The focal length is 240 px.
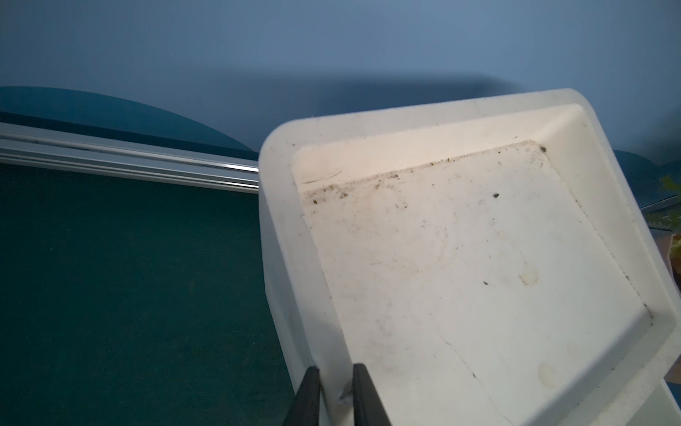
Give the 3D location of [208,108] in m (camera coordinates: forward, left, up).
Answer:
(0.292, 0.157, 0.116)

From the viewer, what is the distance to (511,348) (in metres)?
0.130

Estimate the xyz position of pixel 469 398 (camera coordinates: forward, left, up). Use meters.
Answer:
(0.115, -0.064, -0.086)

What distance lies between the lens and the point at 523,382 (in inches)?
4.92

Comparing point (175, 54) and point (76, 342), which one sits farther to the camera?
point (76, 342)

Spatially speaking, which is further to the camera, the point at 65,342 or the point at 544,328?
the point at 65,342

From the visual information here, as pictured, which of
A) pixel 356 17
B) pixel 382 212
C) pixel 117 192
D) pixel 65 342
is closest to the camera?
pixel 382 212

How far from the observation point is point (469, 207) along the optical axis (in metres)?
0.155

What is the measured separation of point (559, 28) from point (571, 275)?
0.213 meters

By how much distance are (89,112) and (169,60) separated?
143 millimetres

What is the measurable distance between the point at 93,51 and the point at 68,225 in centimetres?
21.0

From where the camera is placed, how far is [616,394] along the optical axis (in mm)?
137

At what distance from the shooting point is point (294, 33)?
225 mm

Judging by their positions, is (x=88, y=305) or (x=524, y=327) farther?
(x=88, y=305)

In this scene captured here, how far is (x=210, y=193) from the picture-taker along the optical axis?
0.369m

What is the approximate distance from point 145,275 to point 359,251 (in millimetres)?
326

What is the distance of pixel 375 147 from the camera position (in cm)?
12.4

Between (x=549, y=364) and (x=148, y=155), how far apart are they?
1.345ft

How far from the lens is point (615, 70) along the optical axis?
0.269m

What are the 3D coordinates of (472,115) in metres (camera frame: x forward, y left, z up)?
(0.144, -0.077, 0.053)

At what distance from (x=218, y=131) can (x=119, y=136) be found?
0.424ft

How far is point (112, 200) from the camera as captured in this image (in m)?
0.331

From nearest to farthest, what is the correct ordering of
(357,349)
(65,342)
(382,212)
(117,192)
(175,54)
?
(357,349) < (382,212) < (175,54) < (65,342) < (117,192)
